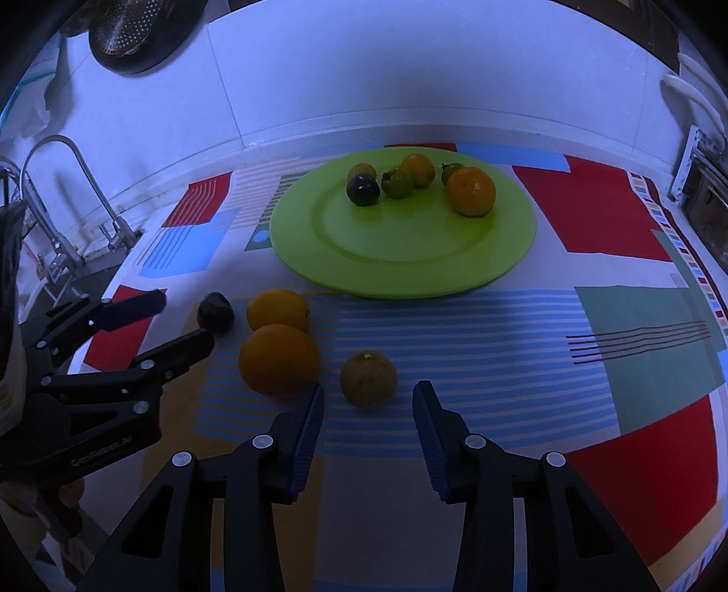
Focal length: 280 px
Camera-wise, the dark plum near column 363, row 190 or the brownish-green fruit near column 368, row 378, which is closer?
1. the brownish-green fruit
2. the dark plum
1. the brownish-green fruit

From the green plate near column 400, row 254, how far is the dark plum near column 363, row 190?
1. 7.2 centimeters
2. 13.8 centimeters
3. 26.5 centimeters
1. 7.2 centimeters

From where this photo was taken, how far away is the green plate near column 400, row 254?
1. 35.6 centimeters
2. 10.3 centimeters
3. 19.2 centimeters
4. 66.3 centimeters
3. 19.2 centimeters

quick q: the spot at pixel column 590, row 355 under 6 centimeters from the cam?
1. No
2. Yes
1. No

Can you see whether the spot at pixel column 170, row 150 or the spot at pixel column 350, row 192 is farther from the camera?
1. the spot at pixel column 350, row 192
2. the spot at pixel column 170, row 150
2. the spot at pixel column 170, row 150

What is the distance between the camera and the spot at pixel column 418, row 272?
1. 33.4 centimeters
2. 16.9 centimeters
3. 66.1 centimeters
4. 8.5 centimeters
2. 16.9 centimeters

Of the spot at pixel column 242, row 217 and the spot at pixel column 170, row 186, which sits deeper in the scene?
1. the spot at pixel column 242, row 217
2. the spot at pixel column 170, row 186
2. the spot at pixel column 170, row 186

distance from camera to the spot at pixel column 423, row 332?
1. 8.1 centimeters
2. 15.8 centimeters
2. 15.8 centimeters

